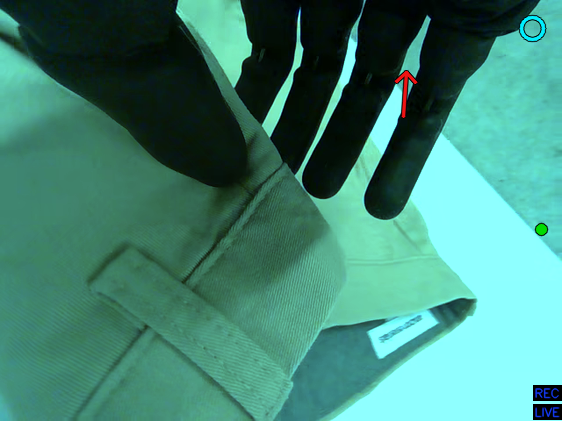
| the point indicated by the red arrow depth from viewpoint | 62.3 cm. |
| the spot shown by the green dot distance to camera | 58.6 cm. |
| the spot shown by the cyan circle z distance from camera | 50.9 cm. |
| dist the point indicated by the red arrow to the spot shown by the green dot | 35.9 cm. |
